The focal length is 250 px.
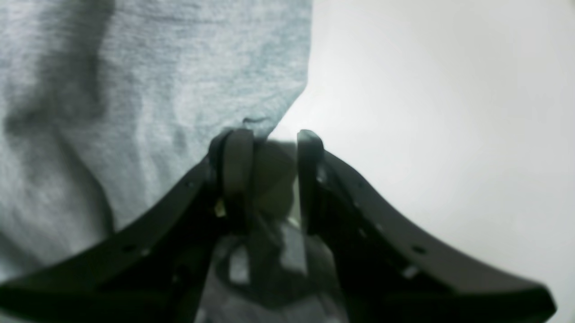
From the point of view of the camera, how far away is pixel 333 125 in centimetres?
12.9

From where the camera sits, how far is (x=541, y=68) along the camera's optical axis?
0.132 m

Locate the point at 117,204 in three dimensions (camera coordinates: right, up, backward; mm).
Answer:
(-83, -21, -120)

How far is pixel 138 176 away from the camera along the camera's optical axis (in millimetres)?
119

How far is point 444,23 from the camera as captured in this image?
12.7 centimetres

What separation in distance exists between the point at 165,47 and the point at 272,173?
0.078 metres

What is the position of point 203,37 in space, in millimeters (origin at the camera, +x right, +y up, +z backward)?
(-40, 59, -116)

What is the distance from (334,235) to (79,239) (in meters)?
0.121

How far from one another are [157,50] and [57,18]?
1.74 inches

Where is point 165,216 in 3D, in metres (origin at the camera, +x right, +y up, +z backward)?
(-0.033, -0.015, -0.067)

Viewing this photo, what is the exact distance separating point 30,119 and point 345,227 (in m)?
0.143

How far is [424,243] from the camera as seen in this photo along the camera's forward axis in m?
0.056

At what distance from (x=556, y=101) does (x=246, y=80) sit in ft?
0.557

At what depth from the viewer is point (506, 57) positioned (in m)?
0.131

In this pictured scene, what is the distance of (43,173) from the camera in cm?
11.2

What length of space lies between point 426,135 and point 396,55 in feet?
0.148

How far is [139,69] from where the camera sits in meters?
0.117

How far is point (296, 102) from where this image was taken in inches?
4.85
